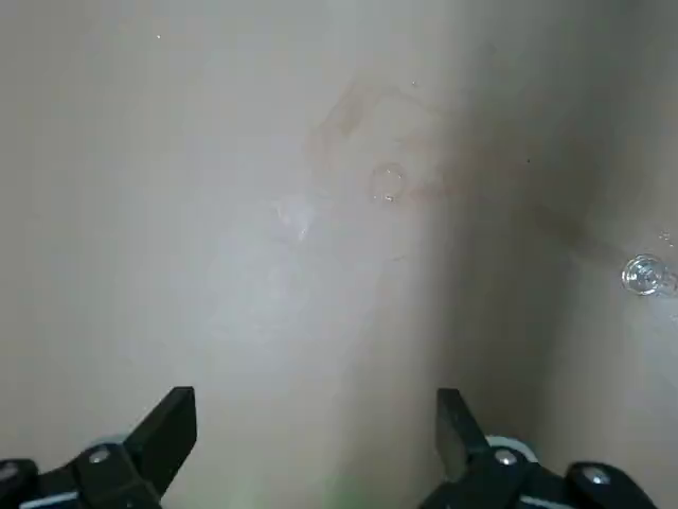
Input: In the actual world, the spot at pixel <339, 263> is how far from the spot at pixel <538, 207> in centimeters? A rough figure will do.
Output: 30 centimeters.
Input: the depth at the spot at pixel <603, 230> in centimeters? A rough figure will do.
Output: 58 centimeters.
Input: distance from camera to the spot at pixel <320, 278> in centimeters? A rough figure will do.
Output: 62 centimeters.
